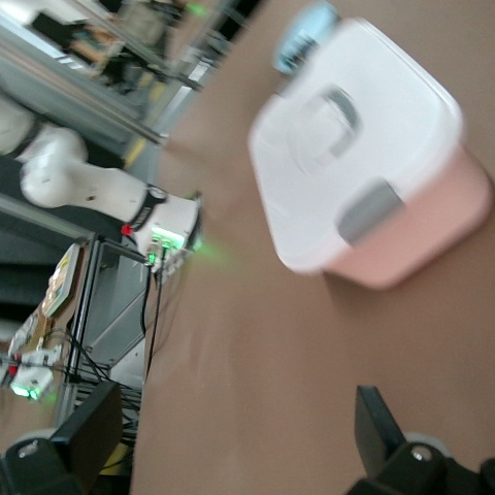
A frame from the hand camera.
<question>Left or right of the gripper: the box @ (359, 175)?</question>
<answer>Going by the photo, right.</answer>
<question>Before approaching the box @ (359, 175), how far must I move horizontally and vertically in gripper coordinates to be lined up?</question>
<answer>Move 9.9 cm right and 10.4 cm up.</answer>
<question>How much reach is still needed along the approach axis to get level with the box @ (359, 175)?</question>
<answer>Around 22.9 cm forward.</answer>
